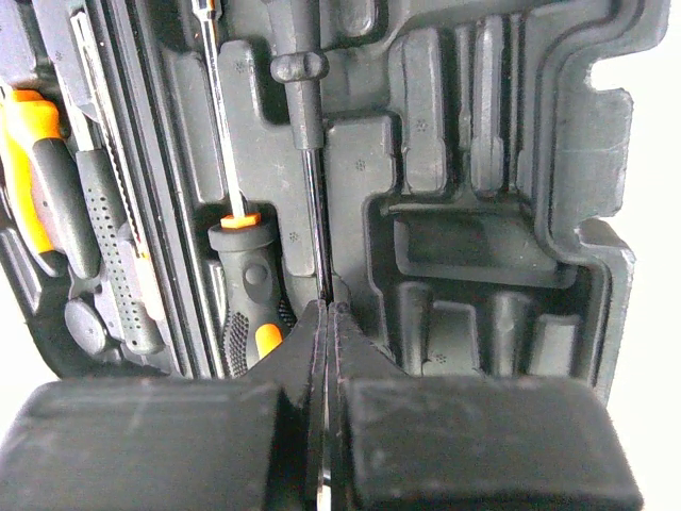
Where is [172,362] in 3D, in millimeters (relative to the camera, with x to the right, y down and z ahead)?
(-72, 45, 184)

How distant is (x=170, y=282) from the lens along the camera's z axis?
0.526 ft

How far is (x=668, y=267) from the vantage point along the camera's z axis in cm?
11.4

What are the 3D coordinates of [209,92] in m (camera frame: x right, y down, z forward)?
(-0.041, -0.055, 0.135)

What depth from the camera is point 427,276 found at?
0.429 feet

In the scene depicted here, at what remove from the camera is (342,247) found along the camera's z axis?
5.20 inches

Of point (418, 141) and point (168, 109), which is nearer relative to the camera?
point (418, 141)

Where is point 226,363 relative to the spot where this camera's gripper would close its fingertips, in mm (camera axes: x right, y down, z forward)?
(-40, 23, 14)

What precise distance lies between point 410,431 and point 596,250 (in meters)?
0.09

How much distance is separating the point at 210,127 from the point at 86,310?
12.3 cm

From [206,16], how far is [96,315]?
149 mm

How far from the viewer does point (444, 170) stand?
111mm

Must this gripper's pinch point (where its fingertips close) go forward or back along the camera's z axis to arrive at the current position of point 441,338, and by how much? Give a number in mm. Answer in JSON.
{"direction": "back", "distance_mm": 21}

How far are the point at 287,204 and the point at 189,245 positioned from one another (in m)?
0.04

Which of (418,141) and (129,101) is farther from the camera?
(129,101)

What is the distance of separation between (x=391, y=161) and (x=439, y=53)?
29 millimetres

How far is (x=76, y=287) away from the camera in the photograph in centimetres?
20.5

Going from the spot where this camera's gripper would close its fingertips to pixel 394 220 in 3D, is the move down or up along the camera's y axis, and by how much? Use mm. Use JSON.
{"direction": "up", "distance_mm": 30}

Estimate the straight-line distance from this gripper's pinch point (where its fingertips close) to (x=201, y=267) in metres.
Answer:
0.05

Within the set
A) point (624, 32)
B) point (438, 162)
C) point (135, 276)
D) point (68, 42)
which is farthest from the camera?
point (135, 276)

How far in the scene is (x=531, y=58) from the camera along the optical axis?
94 millimetres

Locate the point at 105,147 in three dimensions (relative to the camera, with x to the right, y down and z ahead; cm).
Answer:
(-8.7, -4.3, 15.8)

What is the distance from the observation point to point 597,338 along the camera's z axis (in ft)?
0.35

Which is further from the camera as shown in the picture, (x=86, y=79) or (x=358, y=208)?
(x=86, y=79)

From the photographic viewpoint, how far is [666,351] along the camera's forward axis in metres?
0.12

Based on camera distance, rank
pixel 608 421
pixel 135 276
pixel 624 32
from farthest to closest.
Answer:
1. pixel 135 276
2. pixel 624 32
3. pixel 608 421
